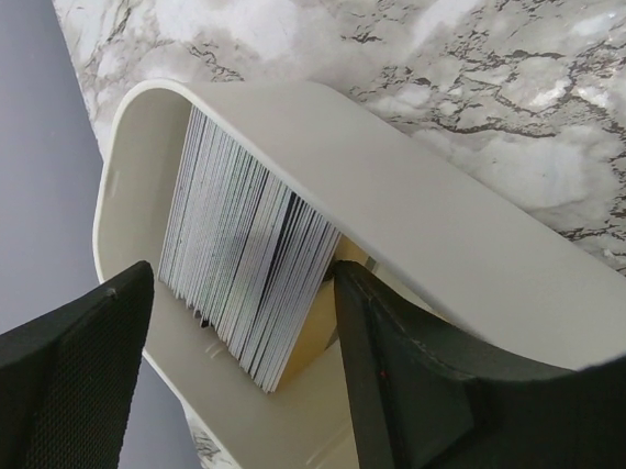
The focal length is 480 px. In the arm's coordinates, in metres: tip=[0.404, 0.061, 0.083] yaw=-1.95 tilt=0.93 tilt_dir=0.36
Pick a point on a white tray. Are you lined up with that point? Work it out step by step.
White tray: pixel (503, 277)
Going straight down, the gripper lands at: (268, 262)
Offset right in the picture ~ 0.070 m
Offset up in the picture ~ 0.011 m, ignoring height (the point only appears below the landing spot because of the viewpoint)
Picture right, in the arm's axes = (cos(yaw), sin(yaw)) = (cos(-1.95), sin(-1.95)) = (-0.370, -0.929)
Picture up, in the arm's axes = (-sin(yaw), cos(yaw)) = (0.929, -0.370)
Move = offset right * picture right + offset up * picture up = 0.070 * (-0.370, -0.929) + 0.011 * (0.929, -0.370) = (-0.016, -0.069) m
Target = tip + move = (0.404, 0.061) + (-0.016, -0.069) = (0.388, -0.008) m
Distance to move = sqrt((-0.016)**2 + (-0.069)**2) = 0.071 m
Lined up (within 0.02 m)? 0.071 >= 0.02, so no
